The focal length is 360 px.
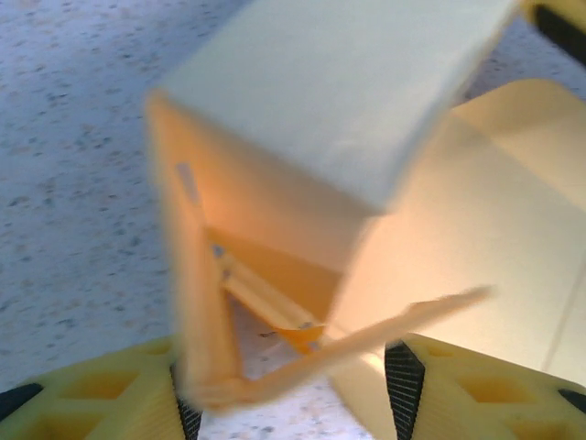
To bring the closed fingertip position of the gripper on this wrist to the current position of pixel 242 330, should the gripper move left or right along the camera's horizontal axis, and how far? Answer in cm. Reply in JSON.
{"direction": "left", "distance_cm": 2.1}

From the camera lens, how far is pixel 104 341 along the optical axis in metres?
0.130

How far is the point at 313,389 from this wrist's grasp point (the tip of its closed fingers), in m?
0.060

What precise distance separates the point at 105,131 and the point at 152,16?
64 mm

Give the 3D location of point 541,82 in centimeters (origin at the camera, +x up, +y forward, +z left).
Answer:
(8.3, 21.4, -15.1)

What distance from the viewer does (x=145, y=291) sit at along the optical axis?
13.8 cm

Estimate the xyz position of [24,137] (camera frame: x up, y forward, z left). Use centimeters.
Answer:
(3.3, 14.2, 10.8)

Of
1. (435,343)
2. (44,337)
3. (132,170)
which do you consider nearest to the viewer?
(435,343)

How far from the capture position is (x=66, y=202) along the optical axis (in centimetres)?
13.9

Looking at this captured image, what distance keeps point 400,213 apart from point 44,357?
0.156 m

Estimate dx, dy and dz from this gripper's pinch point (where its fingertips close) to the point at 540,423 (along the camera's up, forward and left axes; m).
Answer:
(0.001, -0.036, -0.039)

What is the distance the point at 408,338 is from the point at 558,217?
0.164m

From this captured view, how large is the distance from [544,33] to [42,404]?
0.138 meters

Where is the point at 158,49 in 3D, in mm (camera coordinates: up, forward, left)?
(79, 164, 62)

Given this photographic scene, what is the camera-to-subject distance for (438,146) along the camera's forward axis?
0.187 m

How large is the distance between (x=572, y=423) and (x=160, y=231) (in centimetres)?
13.5

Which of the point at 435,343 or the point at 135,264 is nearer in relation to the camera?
the point at 435,343

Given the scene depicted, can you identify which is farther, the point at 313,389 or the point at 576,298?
the point at 576,298

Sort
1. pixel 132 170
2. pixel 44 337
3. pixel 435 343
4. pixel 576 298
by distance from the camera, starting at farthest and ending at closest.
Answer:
pixel 576 298 → pixel 132 170 → pixel 44 337 → pixel 435 343

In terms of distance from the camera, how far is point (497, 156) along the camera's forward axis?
0.635 ft

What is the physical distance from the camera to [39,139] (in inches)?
5.62

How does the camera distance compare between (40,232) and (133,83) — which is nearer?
(40,232)

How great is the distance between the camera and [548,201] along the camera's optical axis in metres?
0.193

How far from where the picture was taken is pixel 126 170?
0.148 meters

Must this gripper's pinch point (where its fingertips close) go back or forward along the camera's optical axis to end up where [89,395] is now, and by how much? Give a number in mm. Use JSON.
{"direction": "back", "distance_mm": 27}

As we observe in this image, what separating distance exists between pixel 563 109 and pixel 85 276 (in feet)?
0.879

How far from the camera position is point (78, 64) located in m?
0.154
